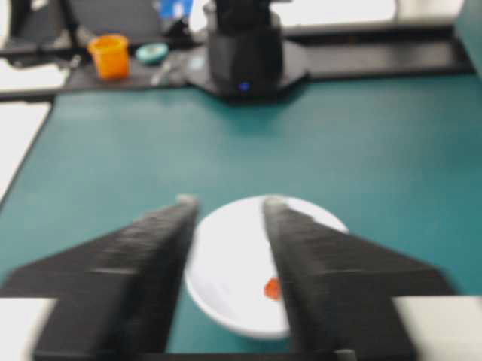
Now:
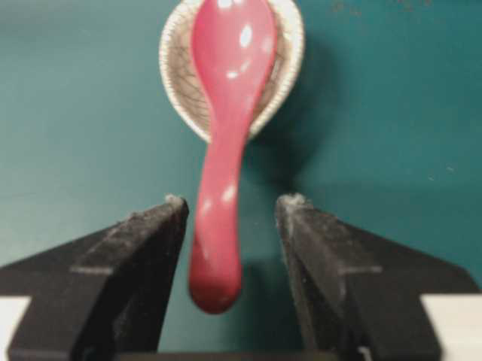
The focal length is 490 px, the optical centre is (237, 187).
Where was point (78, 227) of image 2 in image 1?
out of view
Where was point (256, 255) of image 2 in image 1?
out of view
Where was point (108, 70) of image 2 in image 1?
out of view
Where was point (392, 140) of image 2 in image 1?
out of view
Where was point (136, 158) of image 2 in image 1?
out of view
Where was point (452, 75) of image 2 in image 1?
out of view
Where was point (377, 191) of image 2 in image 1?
out of view
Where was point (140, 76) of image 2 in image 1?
out of view
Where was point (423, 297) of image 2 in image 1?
on the gripper
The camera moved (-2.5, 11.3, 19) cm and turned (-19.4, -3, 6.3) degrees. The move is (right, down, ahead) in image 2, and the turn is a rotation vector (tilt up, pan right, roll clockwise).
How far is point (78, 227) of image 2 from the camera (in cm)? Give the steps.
Same point in image 1: out of view, so can't triangulate
Depth ≈ 21.2 cm
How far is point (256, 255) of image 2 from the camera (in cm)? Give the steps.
Same point in image 1: out of view, so can't triangulate
Depth ≈ 19.0 cm
